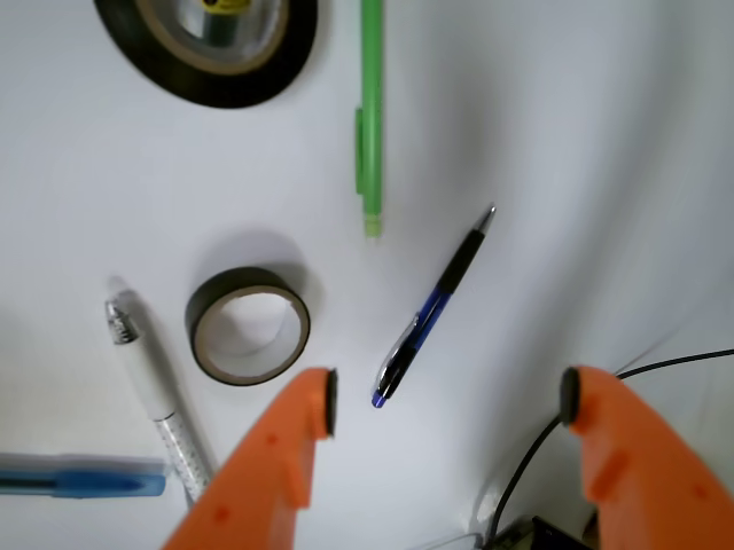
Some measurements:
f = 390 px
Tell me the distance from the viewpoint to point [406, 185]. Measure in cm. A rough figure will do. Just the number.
19
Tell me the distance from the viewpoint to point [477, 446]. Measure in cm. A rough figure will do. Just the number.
31
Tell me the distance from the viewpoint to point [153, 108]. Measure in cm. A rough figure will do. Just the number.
12
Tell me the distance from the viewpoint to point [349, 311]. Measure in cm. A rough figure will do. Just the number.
20
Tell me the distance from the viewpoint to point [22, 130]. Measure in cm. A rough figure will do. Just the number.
11
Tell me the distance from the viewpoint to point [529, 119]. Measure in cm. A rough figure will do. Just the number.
21
